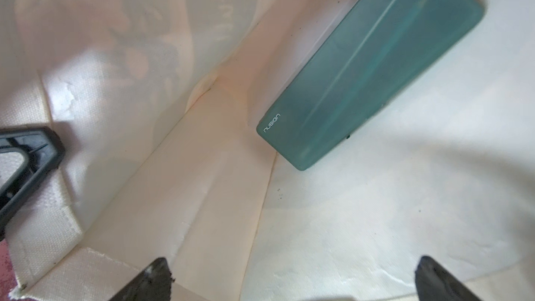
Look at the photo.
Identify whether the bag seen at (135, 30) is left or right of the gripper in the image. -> Left.
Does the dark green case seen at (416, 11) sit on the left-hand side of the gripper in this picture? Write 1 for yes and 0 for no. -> 0
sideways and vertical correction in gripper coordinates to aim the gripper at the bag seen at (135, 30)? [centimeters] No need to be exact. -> Left: 9 cm and up: 7 cm.
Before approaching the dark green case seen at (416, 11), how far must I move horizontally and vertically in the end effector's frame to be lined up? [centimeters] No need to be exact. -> Right: 9 cm and up: 8 cm.
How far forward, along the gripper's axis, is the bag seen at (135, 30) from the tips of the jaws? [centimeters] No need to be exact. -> 10 cm.
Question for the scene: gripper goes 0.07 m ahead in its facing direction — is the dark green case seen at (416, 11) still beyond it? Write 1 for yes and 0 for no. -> 1
